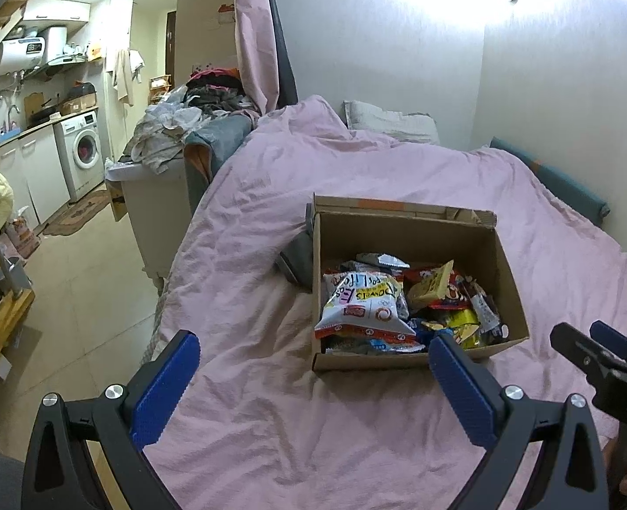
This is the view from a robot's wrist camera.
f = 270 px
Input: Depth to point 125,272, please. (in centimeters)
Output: 111.2cm.
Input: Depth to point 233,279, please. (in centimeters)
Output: 43.0cm.
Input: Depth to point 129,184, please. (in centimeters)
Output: 73.8cm.
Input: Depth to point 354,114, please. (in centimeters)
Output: 147.5cm.
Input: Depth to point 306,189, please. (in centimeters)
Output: 65.2cm.
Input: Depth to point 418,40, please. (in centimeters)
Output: 125.0cm.
